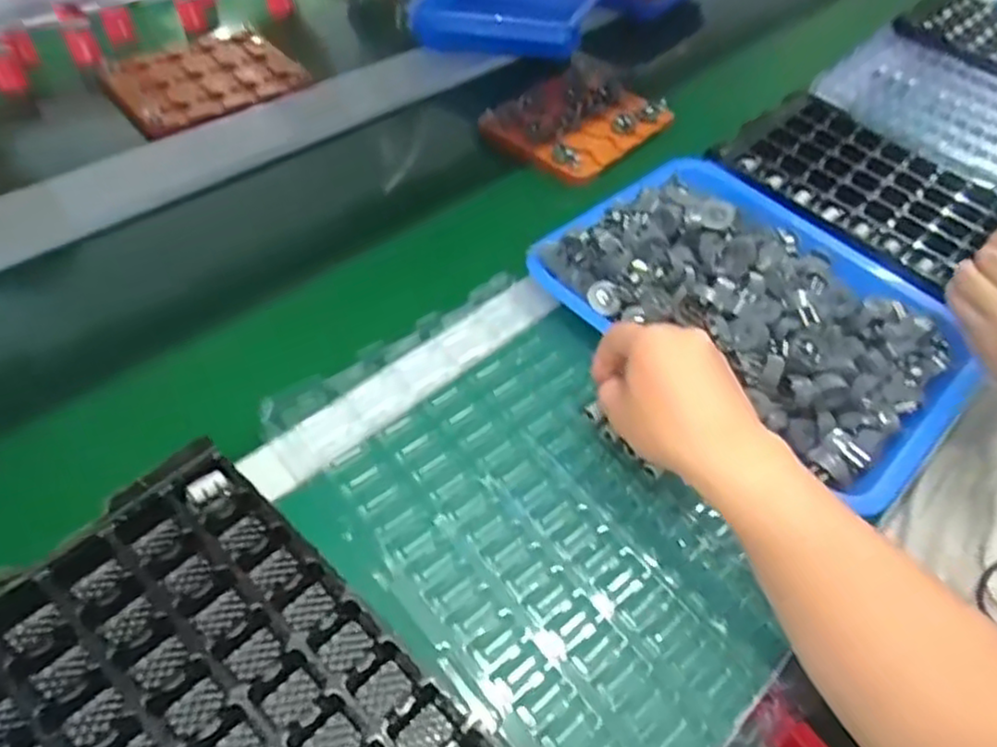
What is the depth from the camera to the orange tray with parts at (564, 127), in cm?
77.9
